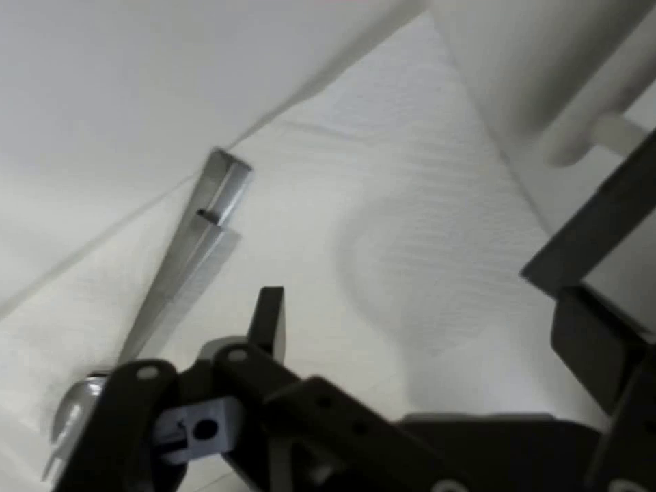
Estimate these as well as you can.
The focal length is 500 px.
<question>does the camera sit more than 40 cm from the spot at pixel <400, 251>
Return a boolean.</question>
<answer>False</answer>
